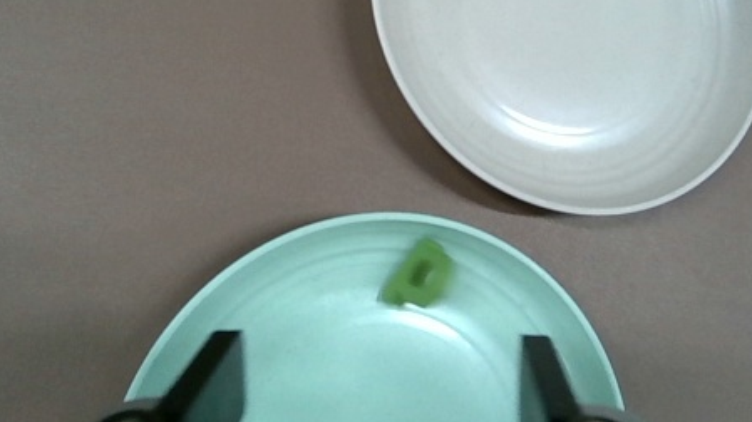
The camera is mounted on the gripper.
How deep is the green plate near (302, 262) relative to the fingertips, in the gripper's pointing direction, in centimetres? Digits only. 8.7
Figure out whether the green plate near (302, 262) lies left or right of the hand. left
